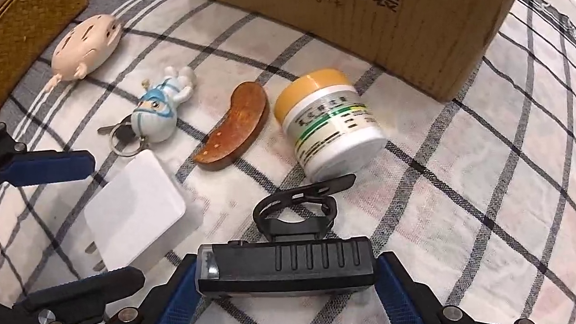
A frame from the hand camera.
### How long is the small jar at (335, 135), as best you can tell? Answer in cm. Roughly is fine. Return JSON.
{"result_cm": 5}

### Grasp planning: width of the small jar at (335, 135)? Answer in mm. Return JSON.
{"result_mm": 34}

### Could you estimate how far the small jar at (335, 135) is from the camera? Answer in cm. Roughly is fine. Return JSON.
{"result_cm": 11}

